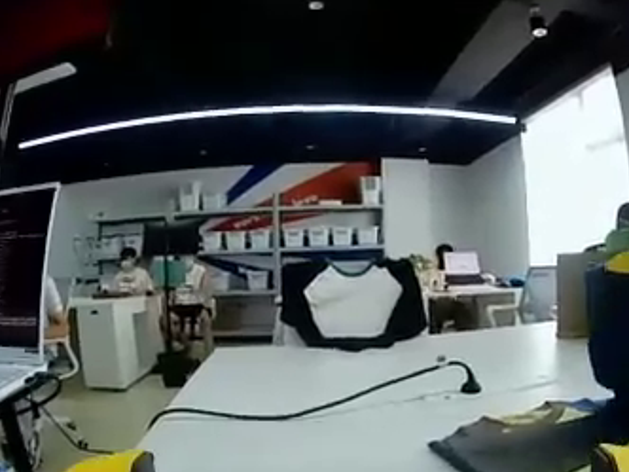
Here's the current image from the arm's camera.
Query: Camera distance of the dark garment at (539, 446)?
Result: 0.37 m
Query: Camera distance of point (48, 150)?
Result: 4.88 m
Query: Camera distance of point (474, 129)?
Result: 4.85 m
